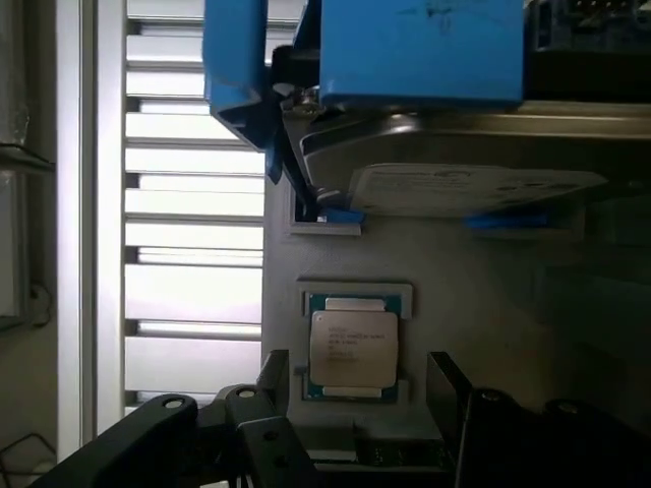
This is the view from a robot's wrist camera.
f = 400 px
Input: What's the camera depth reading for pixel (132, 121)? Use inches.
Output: 8 inches
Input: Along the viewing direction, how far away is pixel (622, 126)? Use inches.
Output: 2 inches
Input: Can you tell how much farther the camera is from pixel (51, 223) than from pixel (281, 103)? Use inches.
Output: 39 inches
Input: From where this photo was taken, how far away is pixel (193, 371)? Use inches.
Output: 9 inches
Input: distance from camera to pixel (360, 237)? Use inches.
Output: 8 inches
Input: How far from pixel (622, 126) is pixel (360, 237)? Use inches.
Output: 6 inches
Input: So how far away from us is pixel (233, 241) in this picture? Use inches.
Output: 8 inches
